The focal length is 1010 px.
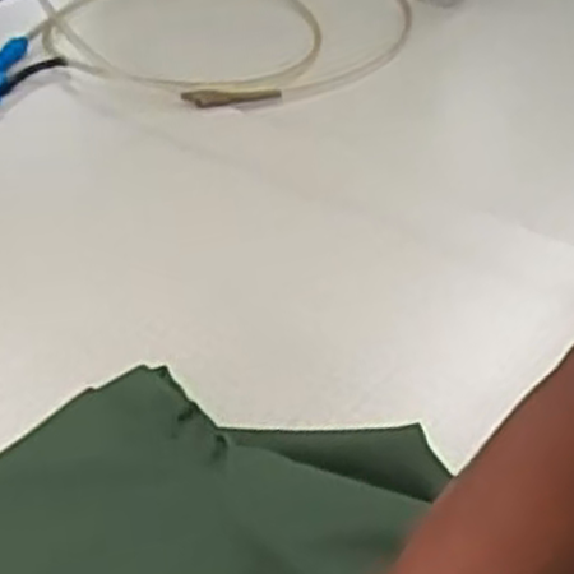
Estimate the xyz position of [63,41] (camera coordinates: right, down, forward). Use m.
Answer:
(-0.267, -0.294, 1.216)

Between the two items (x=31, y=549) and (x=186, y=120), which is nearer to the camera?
(x=31, y=549)

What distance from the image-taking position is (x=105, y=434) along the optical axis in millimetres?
603

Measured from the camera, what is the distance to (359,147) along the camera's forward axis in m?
1.144

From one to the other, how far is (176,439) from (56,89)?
69.6cm

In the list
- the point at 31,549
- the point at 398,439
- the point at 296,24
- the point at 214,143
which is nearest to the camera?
the point at 31,549

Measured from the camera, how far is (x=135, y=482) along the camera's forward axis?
56.8 cm

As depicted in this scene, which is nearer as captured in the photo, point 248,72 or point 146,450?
point 146,450

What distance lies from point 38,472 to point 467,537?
0.954ft

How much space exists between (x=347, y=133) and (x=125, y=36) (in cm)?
31.5

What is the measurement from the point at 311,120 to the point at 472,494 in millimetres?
791

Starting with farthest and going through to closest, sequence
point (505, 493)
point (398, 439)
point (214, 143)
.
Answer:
1. point (214, 143)
2. point (398, 439)
3. point (505, 493)

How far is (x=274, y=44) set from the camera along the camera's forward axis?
1273mm

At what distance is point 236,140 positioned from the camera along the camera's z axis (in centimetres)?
113.1

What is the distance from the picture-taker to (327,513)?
56.2cm

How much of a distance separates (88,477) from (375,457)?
6.60 inches

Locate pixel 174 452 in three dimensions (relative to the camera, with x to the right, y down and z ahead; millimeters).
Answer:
(-64, 94, 587)

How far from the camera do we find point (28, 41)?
4.053 ft

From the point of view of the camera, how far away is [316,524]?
55.5cm

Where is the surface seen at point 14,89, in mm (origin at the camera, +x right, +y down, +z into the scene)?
(-313, -228, 1178)

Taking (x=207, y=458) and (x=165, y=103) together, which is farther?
(x=165, y=103)

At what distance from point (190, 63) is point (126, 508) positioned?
29.88 inches

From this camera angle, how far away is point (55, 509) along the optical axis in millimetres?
566
